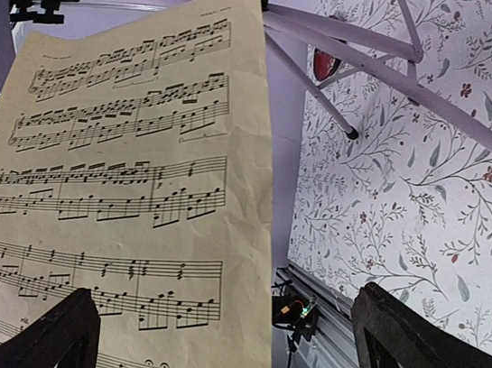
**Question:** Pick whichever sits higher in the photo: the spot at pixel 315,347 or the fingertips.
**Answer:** the fingertips

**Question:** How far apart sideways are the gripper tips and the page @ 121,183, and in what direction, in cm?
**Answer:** left by 5.1

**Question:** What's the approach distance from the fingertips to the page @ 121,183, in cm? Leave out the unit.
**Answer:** 6.5

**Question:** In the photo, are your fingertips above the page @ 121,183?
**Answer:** no

